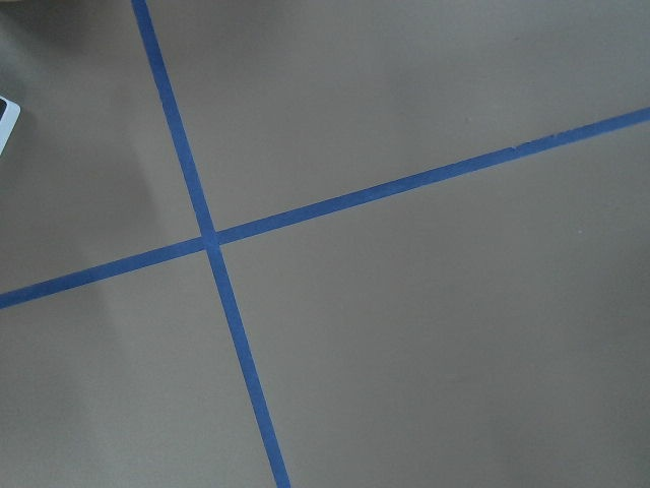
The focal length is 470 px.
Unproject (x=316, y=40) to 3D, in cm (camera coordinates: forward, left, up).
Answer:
(33.5, 0.6, 14.7)

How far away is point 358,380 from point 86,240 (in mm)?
215

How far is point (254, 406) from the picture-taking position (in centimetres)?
33.8

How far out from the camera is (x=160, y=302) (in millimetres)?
331

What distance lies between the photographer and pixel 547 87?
0.350m

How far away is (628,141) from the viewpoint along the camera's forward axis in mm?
355

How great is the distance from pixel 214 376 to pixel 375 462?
13.3 centimetres

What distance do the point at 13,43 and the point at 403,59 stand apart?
0.270 meters

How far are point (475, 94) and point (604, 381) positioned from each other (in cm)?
23.8

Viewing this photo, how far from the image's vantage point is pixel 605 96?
353mm

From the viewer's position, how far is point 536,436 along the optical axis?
35.5 cm

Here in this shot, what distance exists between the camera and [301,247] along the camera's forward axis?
1.109ft

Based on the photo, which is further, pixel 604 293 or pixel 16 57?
pixel 604 293

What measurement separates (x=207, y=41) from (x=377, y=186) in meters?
0.156

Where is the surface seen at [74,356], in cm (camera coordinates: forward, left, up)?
(32.8, 17.4, -7.6)

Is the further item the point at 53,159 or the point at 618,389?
the point at 618,389

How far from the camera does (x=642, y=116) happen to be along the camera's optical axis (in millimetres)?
356

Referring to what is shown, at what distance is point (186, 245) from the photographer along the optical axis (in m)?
0.332

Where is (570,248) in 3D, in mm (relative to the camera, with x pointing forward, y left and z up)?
(354, -183, -1)

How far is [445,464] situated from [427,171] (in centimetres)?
21.6
